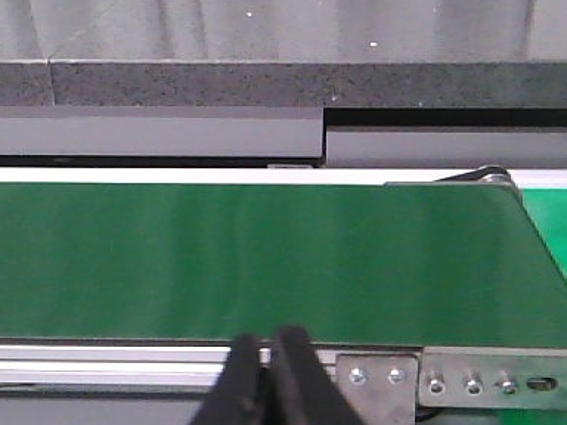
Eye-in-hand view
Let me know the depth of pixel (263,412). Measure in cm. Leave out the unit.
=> 8.9
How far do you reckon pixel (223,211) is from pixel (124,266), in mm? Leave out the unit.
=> 70
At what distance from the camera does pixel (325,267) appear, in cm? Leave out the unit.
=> 35.5
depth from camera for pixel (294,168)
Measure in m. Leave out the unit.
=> 0.628
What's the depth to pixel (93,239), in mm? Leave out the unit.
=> 378
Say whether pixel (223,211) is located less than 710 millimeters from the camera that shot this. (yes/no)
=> Yes.
